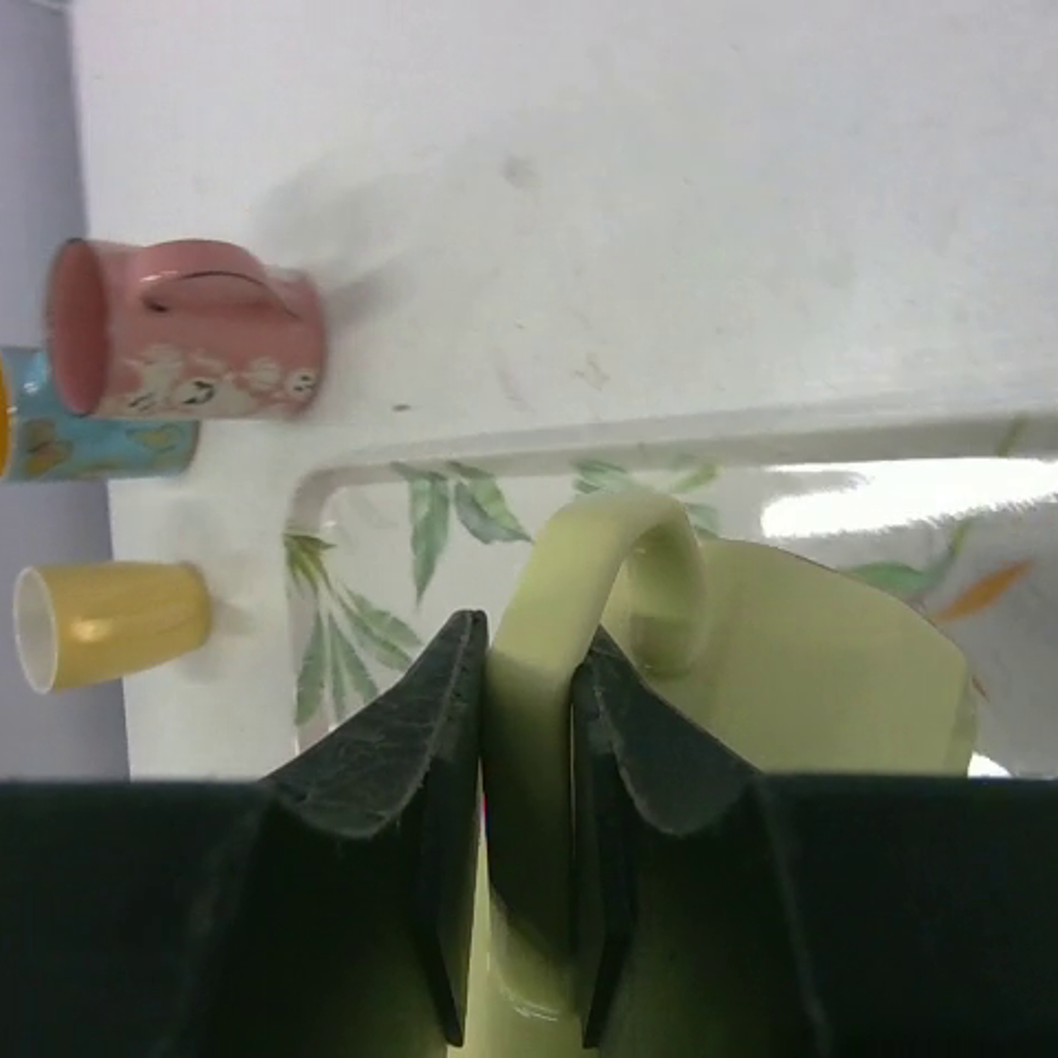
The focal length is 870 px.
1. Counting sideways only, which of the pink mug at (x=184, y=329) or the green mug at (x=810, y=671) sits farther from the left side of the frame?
the green mug
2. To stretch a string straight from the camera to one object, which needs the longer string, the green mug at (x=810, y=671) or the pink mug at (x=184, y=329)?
the pink mug
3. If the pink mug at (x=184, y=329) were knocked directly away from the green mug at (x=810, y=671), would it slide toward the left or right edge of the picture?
left
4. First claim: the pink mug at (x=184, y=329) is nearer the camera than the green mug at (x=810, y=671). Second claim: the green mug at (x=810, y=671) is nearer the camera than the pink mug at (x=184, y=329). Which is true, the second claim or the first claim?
the second claim
